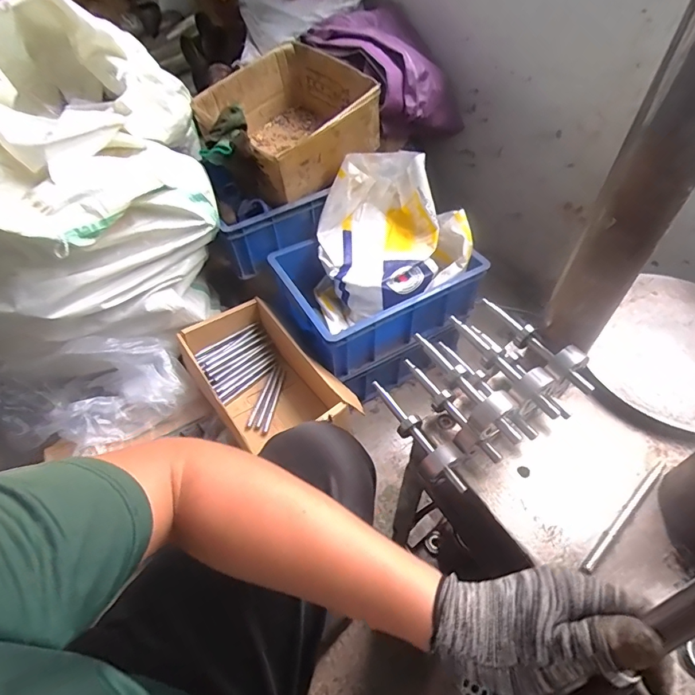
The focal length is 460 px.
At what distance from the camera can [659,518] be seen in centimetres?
48.2

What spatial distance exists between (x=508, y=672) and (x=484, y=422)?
0.705ft

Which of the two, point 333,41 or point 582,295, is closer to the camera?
point 582,295

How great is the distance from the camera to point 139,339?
92.1 cm

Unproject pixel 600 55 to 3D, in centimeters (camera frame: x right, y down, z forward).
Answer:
(53.4, -61.6, 96.1)

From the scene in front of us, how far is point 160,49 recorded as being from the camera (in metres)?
1.35

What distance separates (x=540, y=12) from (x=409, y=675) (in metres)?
1.34

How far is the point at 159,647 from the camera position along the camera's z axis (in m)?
0.44

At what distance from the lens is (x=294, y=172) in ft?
2.97

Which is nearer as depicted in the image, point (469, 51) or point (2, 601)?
point (2, 601)

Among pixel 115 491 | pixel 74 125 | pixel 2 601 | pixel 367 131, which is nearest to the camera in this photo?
pixel 2 601

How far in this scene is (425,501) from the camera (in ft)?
3.02

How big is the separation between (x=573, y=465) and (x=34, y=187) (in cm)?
85.7

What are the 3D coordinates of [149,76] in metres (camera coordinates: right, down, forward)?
(-0.401, -0.549, 0.922)

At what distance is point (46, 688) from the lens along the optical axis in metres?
0.22

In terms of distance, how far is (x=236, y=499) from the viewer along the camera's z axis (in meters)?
0.35

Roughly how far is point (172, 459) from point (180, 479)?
0.90 inches

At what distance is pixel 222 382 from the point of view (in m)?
0.97

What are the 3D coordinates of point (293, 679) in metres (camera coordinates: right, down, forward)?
(-0.054, 0.332, 0.455)

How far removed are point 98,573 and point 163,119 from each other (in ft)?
2.78

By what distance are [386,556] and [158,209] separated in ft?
2.42

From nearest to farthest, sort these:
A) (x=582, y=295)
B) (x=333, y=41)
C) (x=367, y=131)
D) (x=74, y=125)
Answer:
(x=582, y=295)
(x=74, y=125)
(x=367, y=131)
(x=333, y=41)

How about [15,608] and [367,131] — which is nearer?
[15,608]
